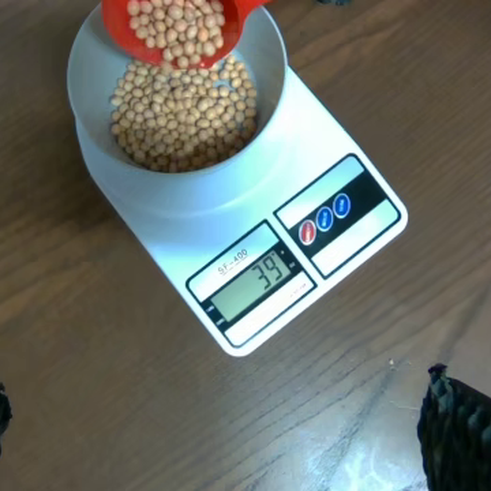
what in-plane offset gets the end effector aligned with the scoop at (117, 26) in the wrist cam view
1: right 4.7 centimetres, up 7.4 centimetres 2: left 4.7 centimetres, up 7.4 centimetres 3: right 4.7 centimetres, down 7.4 centimetres 4: left 4.7 centimetres, down 7.4 centimetres
Answer:
2
What's the left-right separation from the fingertips to the display at (269, 272)?
1: left 3.4 centimetres 2: right 3.4 centimetres
Answer:
2
Relative to my gripper, is the scale at (257, 227) on the left or the right?
1: left 2: right
Answer:
2
How far forward along the gripper's pointing direction does the scoop at (117, 26) sit relative to the gripper's fingertips?
1: 33.8 centimetres 2: 4.0 centimetres 3: 8.1 centimetres 4: 16.6 centimetres
Answer:
4
